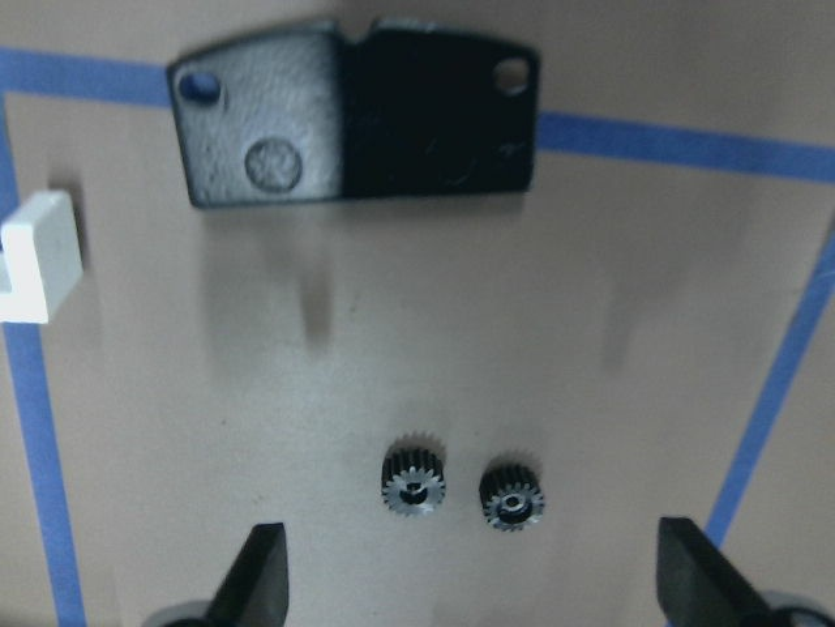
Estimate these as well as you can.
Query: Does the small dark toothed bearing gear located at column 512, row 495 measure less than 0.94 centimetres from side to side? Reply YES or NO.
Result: NO
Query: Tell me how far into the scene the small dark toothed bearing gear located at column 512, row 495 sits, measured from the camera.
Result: 21 centimetres
